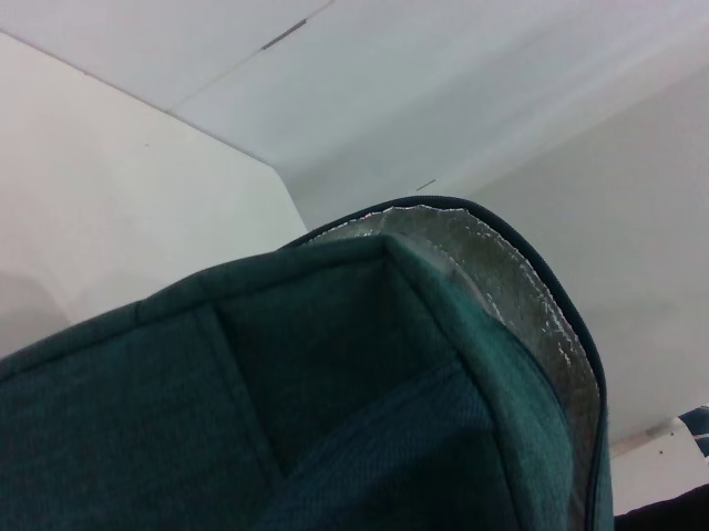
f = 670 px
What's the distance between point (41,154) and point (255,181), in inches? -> 14.0 inches
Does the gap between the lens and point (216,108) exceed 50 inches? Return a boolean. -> false
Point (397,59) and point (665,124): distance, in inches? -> 34.3 inches
